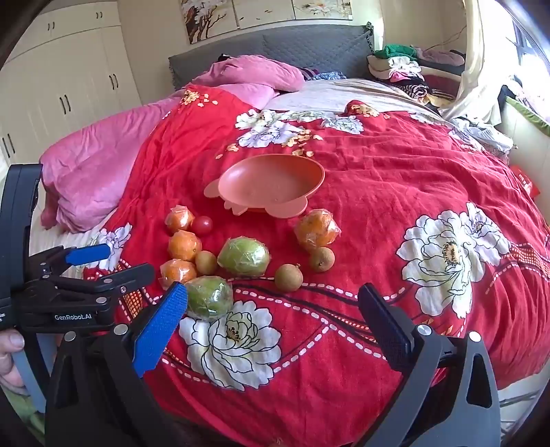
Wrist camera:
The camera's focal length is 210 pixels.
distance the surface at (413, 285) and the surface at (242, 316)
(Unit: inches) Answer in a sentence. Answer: The segment joining the surface at (413, 285) and the surface at (242, 316) has a length of 6.2 inches.
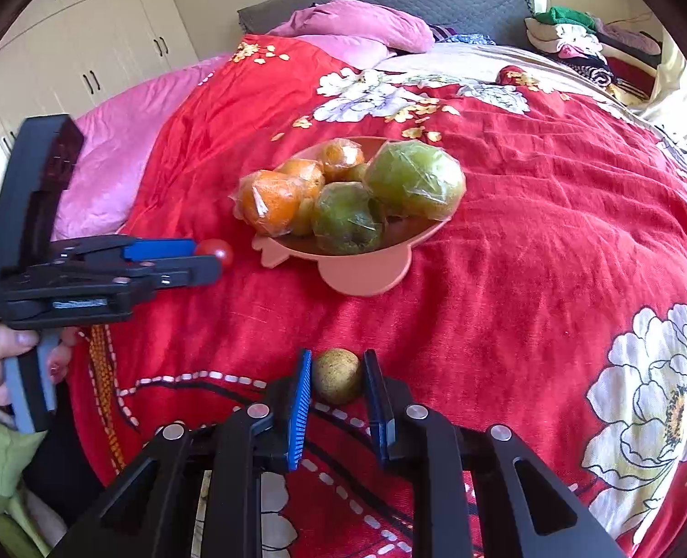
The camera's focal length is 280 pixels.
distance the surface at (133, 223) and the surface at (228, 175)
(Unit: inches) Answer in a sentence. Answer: The segment joining the surface at (133, 223) and the surface at (228, 175) has a length of 6.7 inches.
